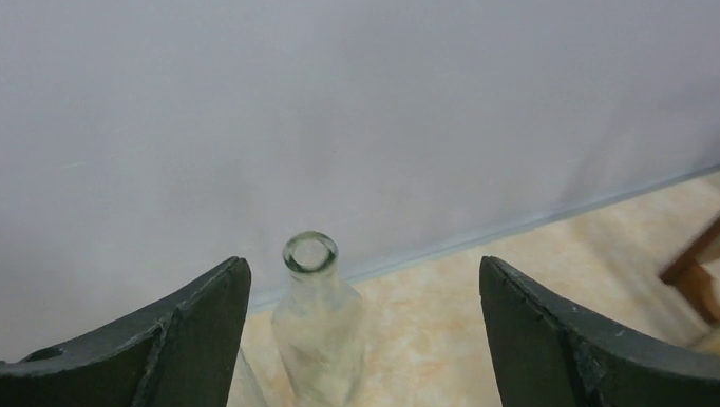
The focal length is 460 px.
(1) the depth at the surface at [98, 86]? Tell me briefly.
Solution: That's 29.1 cm.
(2) camera distance: the surface at [136, 152] less than the surface at [185, 391]? (Y/N)
Solution: N
(3) From this vantage point, how far off is the surface at [200, 306]? Tell me briefly.
Solution: 10.5 cm or so.
(4) Not the pixel distance, the real one: how far is the surface at [200, 306] from the surface at [1, 258]? Tell me briefly.
Solution: Roughly 35.9 cm in a straight line.
(5) So which is further, the surface at [197, 296] or the surface at [1, 258]? Tell me briefly.
Solution: The surface at [1, 258] is more distant.
